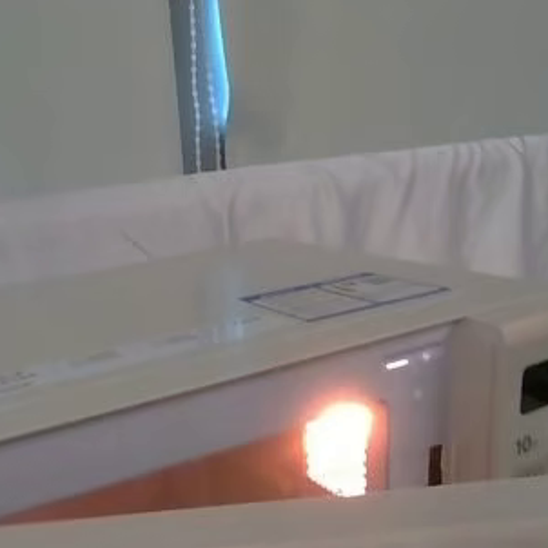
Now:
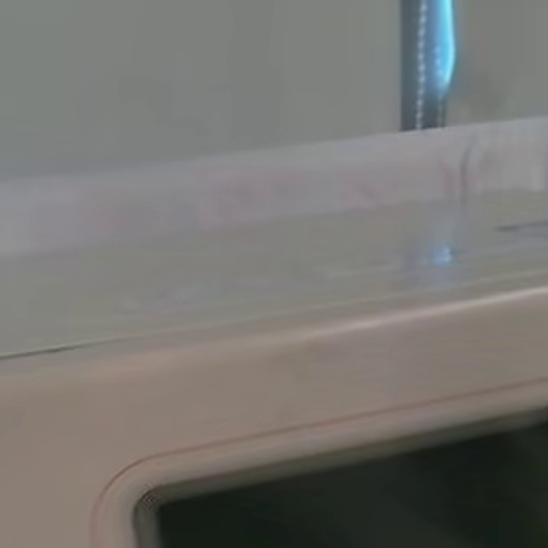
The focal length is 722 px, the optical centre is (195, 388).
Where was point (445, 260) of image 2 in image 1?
[171, 351]
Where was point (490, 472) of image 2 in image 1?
out of view
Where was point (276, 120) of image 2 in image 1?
[50, 156]
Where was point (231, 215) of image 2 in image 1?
out of view
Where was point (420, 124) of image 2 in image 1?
[199, 160]
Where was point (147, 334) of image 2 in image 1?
out of view
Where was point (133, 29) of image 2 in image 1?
out of view
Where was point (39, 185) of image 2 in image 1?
out of view
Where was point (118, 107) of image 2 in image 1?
out of view
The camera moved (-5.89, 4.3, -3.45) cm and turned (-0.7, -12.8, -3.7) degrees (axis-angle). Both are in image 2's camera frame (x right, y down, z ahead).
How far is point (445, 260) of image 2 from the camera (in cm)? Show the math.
Match in image 1: (171, 351)
Lens distortion: small
Corrected for the turn = (171, 351) rotated by (0.7, 12.8, 3.7) degrees = (337, 345)
Shift in x = 337 - 445 = -108 px
Pixels from centre = 337 - 195 = 142 px
Depth = (focal length · move right - pixels from centre · move ahead) / shift = (722 · (-5.89) - 142 · (-3.45)) / (-108) = (-4252.58 - (-489.9)) / (-108) = -3762.68 / (-108) = 34.8 cm
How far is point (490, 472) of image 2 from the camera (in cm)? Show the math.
Match in image 1: out of view, so can't triangulate
Depth by eye ≈ 31.3 cm
